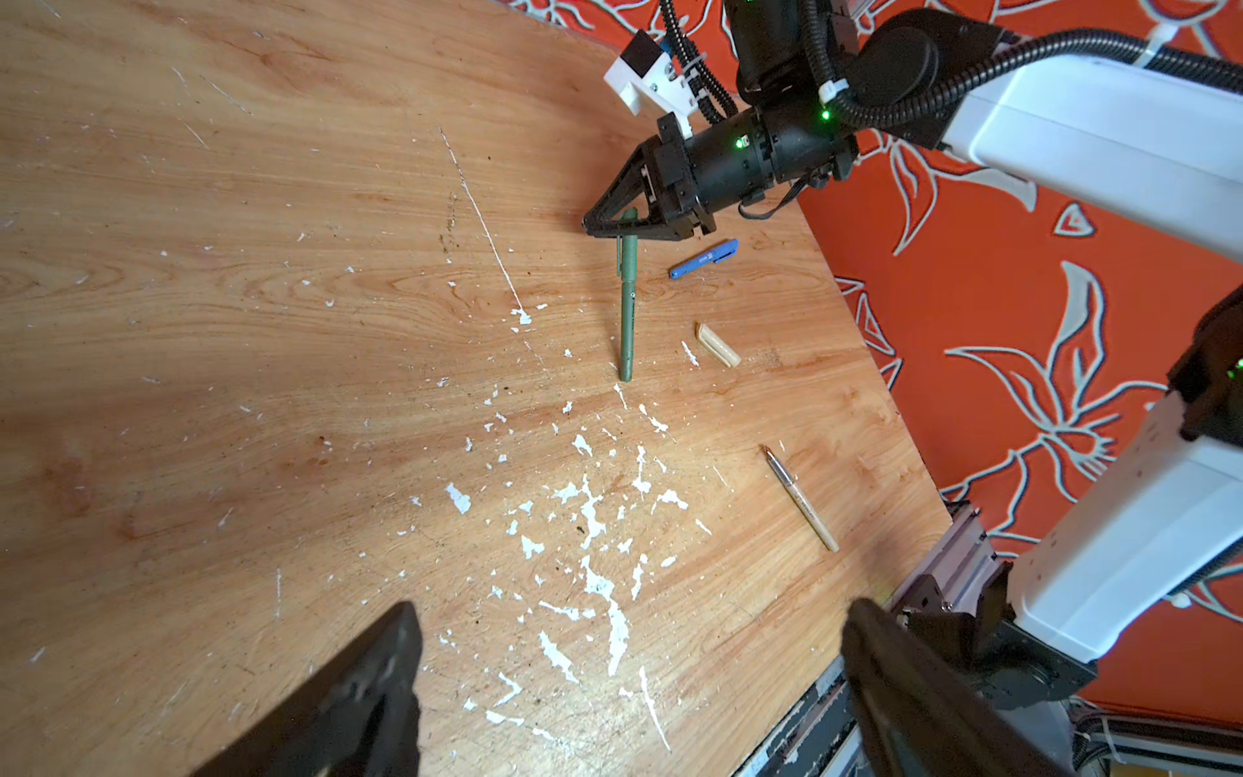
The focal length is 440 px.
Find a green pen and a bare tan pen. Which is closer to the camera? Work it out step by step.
Green pen: at (628, 244), depth ~ 36.3 cm
Bare tan pen: at (783, 473), depth ~ 44.6 cm
Depths: 36.3 < 44.6
Closer to the camera: green pen
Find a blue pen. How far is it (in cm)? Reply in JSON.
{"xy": [727, 249], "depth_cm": 53.6}
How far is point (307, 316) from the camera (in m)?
0.27
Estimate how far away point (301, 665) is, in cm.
21.2
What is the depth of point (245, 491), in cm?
22.4
